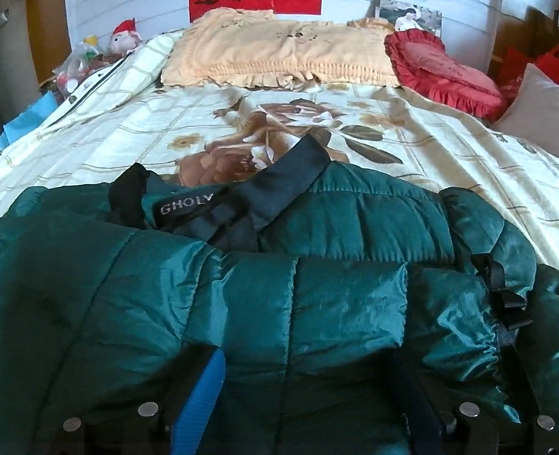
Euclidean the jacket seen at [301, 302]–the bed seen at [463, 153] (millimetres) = 314
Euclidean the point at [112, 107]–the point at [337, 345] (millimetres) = 818
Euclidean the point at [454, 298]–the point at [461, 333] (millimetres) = 14
